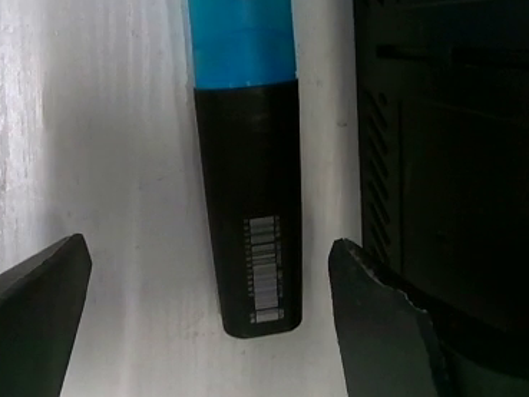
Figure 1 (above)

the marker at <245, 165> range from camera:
14.5 cm
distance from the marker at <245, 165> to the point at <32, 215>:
6.1 cm
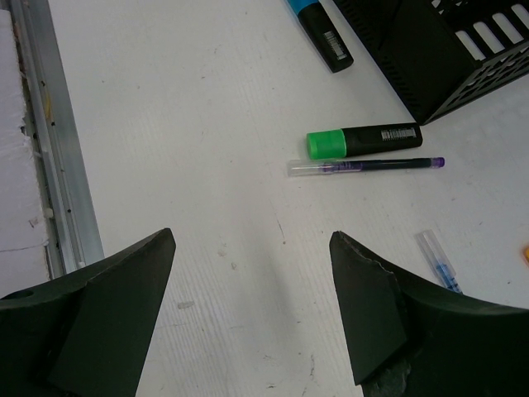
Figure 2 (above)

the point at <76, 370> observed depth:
7.4 cm
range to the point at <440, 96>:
26.9 cm
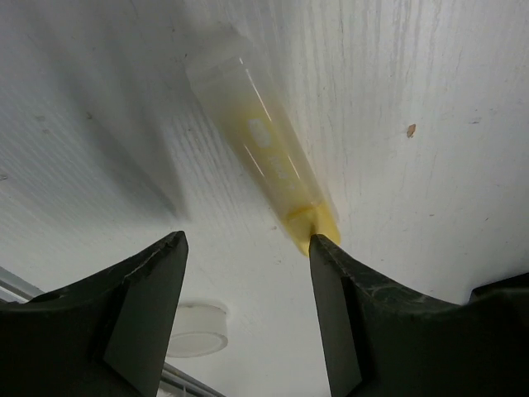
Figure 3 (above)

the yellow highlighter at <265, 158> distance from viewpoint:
12.4 cm
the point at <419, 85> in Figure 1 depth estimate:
12.7 cm
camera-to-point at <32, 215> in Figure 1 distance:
15.1 cm
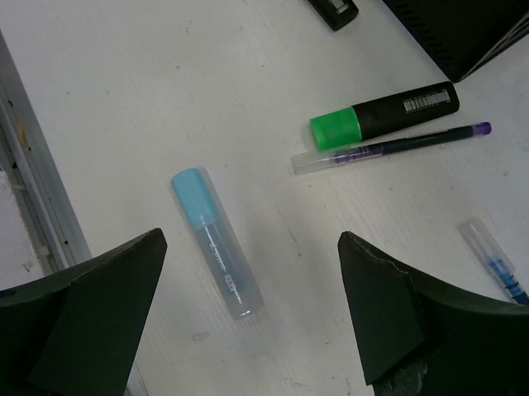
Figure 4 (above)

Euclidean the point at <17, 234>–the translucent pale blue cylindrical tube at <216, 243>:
17.7 cm
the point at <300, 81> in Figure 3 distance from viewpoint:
11.2 cm
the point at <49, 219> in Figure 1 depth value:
15.2 cm
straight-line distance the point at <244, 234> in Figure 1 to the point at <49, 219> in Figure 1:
5.4 cm
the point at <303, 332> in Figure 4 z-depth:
23.7 cm
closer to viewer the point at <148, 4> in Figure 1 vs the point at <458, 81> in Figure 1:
The point at <458, 81> in Figure 1
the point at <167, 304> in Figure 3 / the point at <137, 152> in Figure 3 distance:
5.8 cm
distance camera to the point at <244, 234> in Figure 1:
15.2 cm
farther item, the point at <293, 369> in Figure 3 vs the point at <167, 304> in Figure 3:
The point at <293, 369> in Figure 3
